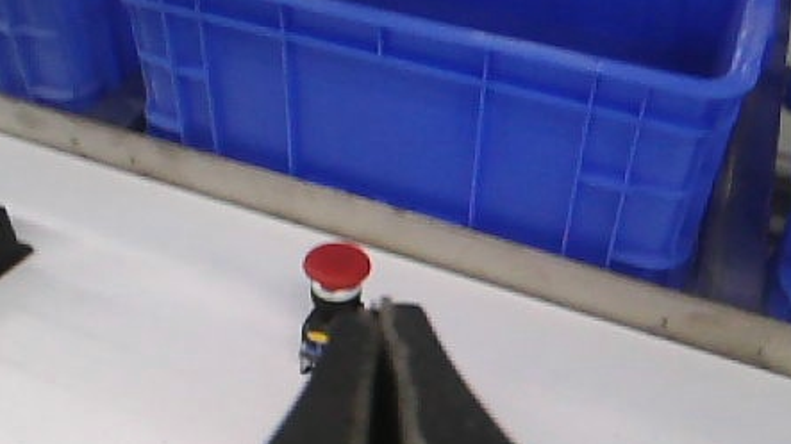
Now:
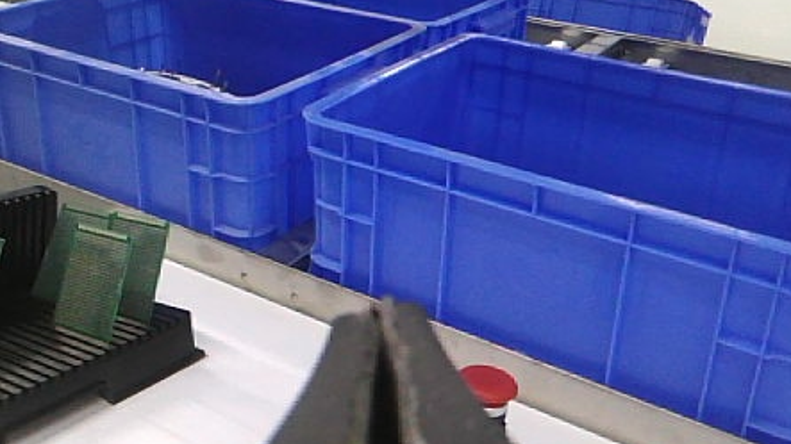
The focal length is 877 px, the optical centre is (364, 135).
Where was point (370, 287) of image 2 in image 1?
[216, 146]
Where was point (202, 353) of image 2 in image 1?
[29, 249]
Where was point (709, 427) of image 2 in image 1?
[575, 261]
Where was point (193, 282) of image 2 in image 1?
[17, 155]
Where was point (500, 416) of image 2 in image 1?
[354, 294]
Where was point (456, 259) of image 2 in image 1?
[302, 109]
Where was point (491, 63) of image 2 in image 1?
out of view
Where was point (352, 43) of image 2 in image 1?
out of view
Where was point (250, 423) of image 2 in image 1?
[88, 324]
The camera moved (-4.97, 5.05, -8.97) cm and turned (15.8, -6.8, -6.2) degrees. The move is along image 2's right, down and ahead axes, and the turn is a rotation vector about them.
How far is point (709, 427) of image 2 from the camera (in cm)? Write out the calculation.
Match in image 1: (575, 261)
Lens distortion: small
Without the rotation = (575, 261) rotated by (-15.8, 6.8, 6.2) degrees = (683, 567)
Parallax in y = 567 - 427 = 140 px
Pixels from centre = 567 - 135 = 432 px
Depth = (focal length * move down - pixels from centre * move ahead) / parallax = (877 * 5.05 - 432 * (-8.97)) / 140 = (4428.85 - (-3875.04)) / 140 = 8303.89 / 140 = 59.3 cm
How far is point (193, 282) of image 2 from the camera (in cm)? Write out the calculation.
Match in image 1: (17, 155)
Lens distortion: small
Without the rotation = (17, 155) rotated by (-15.8, 6.8, 6.2) degrees = (109, 366)
Parallax in x = 109 - 193 = -84 px
Pixels from centre = 109 - 364 = -255 px
Depth = (focal length * move right - pixels from centre * move ahead) / parallax = (877 * (-4.97) - (-255) * (-8.97)) / (-84) = (-4358.69 - 2287.35) / (-84) = -6646.04 / (-84) = 79.1 cm
